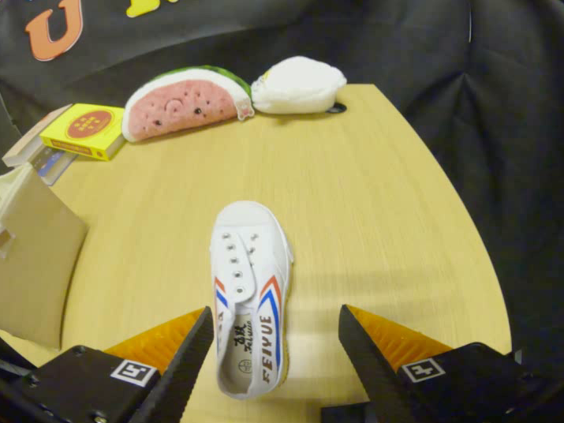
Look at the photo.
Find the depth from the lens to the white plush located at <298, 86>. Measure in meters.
0.410 m
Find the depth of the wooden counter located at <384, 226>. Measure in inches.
11.2 in
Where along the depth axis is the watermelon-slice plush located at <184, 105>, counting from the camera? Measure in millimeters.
434 mm
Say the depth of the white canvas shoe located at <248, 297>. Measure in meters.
0.200 m
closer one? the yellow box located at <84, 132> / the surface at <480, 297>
The surface at <480, 297>
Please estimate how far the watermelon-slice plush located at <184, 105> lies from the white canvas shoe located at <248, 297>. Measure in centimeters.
43.0 cm
